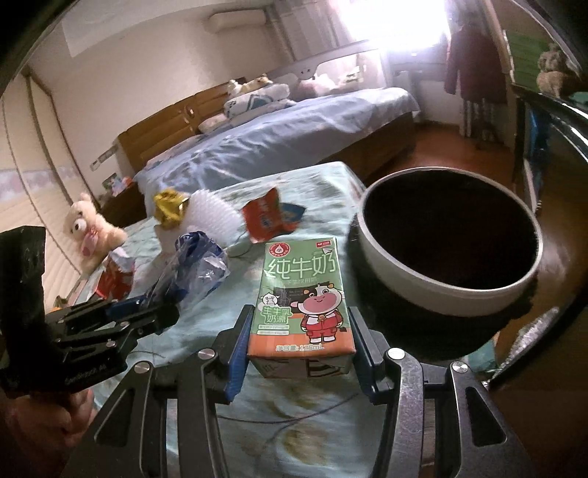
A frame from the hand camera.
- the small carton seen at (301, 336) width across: 0.04m
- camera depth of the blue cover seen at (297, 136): 0.78m
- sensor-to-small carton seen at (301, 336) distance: 0.09m
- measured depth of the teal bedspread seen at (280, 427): 0.12m
